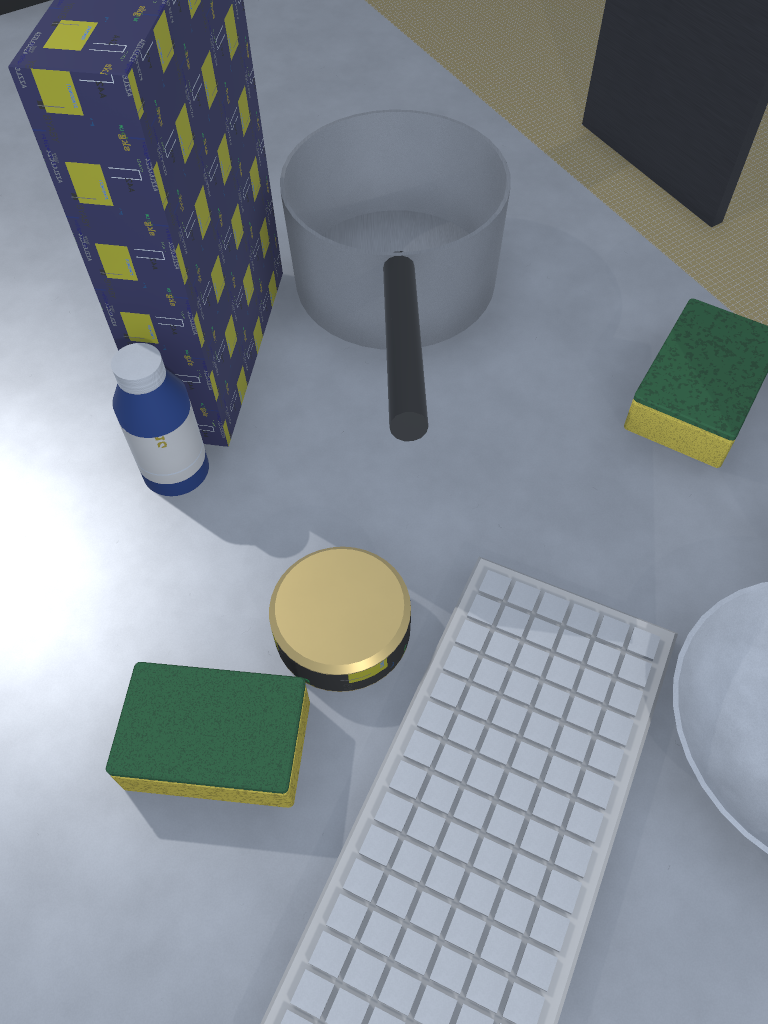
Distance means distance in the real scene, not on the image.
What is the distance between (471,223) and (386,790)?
18.73 inches

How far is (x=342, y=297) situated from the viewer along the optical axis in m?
0.64

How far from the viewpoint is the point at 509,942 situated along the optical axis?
43.2cm

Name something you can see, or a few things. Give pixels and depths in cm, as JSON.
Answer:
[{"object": "sponge", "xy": [702, 383], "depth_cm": 60.0}, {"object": "pot", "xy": [393, 208], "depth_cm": 75.6}]

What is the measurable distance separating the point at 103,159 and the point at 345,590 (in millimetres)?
267

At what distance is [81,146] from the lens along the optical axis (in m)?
0.43

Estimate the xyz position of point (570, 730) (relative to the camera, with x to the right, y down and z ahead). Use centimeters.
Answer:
(10.6, 12.4, 49.0)

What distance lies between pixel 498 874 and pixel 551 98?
199.7 centimetres

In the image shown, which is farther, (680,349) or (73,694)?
(680,349)

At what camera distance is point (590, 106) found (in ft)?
6.31

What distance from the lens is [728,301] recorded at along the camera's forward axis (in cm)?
166.6

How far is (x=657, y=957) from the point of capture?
442 millimetres

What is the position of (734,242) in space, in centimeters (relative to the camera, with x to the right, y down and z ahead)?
(71.1, -54.7, 175.7)

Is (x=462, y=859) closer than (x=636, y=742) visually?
Yes

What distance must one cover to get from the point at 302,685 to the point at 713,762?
0.765 ft

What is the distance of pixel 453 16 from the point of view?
2242 millimetres

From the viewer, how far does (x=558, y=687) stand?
1.663 feet

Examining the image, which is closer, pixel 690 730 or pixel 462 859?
pixel 462 859
